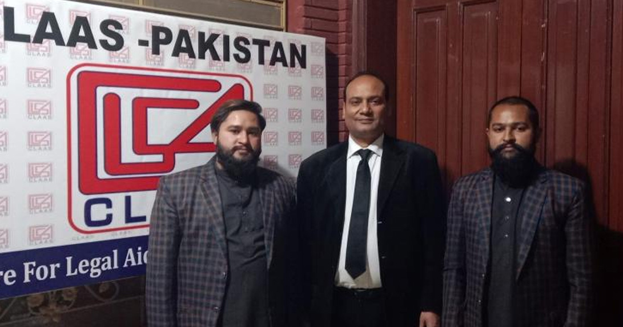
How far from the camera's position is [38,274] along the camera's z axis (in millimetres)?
2531

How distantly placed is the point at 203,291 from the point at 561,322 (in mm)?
1417

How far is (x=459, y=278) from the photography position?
2.57 metres

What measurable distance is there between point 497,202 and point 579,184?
32 cm

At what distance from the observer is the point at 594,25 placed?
3023mm

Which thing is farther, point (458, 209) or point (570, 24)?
point (570, 24)

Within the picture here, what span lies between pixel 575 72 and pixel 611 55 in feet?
0.60

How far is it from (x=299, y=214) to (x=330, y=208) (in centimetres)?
18

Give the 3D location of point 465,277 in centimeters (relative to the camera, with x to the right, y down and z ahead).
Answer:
(65, 48, 259)

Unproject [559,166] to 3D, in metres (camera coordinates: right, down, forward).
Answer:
(1.28, 0.02, 3.15)

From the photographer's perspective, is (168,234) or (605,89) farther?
(605,89)

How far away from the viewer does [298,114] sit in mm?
3432

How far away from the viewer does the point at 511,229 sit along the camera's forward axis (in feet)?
7.93

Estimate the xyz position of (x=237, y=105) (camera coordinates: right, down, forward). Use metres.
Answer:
(-0.32, -0.25, 2.59)

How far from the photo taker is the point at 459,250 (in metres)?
2.56

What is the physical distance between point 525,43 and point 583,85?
396 millimetres

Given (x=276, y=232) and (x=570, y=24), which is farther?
(x=570, y=24)

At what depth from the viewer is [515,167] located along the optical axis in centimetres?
245

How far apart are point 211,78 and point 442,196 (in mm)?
1272

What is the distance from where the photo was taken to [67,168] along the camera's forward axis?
2584 millimetres

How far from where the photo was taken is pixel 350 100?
275 centimetres
